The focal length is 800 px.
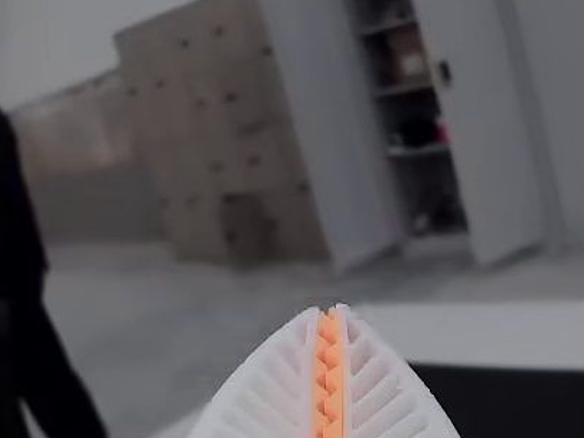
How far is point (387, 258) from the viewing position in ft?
15.52

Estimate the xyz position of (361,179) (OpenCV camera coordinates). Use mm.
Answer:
(392, -225, 4540)

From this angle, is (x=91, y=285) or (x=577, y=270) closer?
(x=577, y=270)

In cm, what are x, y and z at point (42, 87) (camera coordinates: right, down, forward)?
(-194.9, -101.5, 587.5)

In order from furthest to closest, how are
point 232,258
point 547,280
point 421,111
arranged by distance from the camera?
point 232,258 → point 421,111 → point 547,280

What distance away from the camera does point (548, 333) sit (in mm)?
1138

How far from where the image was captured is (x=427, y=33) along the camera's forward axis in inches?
142.55

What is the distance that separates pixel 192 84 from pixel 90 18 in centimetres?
106.6

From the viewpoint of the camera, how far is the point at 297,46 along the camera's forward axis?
4.29m

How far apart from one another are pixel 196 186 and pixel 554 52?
2.58 meters

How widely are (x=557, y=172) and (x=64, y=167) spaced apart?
12.481ft

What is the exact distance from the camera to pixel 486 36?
3.73 meters

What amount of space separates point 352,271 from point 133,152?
1906 millimetres

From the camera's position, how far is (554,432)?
2.721 ft

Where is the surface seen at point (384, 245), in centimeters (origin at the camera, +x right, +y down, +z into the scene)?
(53.7, 15.6, 465.3)

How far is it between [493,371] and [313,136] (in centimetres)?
340.6

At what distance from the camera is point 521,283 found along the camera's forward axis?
365.2cm

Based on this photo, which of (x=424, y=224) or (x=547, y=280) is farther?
(x=424, y=224)

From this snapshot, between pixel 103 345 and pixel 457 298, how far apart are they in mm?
2027

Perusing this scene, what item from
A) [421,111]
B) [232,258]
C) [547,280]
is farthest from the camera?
[232,258]

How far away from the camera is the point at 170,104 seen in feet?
17.06

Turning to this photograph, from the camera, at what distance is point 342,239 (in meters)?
4.50

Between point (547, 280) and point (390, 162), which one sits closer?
point (547, 280)
